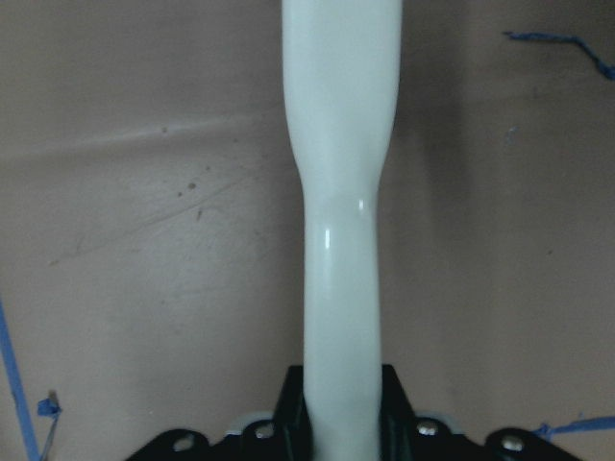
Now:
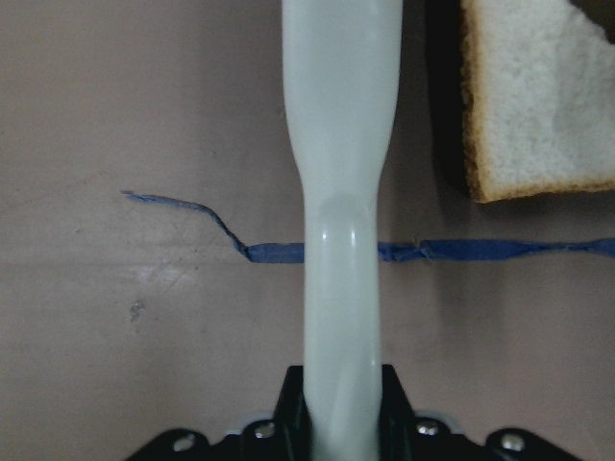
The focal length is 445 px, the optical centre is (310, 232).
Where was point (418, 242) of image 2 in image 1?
out of view
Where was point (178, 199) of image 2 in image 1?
[546, 38]
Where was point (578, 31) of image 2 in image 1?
out of view
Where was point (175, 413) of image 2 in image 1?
[537, 221]
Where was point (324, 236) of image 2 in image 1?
moved
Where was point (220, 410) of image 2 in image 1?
[577, 212]
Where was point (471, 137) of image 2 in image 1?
out of view
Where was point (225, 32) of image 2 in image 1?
out of view
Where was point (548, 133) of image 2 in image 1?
out of view
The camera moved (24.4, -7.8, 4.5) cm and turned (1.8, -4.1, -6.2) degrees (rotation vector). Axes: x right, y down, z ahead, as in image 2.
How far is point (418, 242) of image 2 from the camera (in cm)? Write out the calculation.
Match in image 1: out of view, so can't triangulate
Estimated depth ≈ 20.9 cm
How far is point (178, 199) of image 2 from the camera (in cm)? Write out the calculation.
Match in image 1: (546, 38)
Lens distortion: small
Without the rotation = (546, 38) rotated by (-1.8, 4.1, 6.2) degrees = (605, 75)
Disparity in x = 605 - 178 = 427 px
Pixels from centre = 605 - 310 = 295 px
Depth = (focal length × move right - pixels from centre × move ahead) / disparity = (445 × 24.4 - 295 × 4.5) / 427 = (10858 - 1327.5) / 427 = 9530.5 / 427 = 22.3 cm
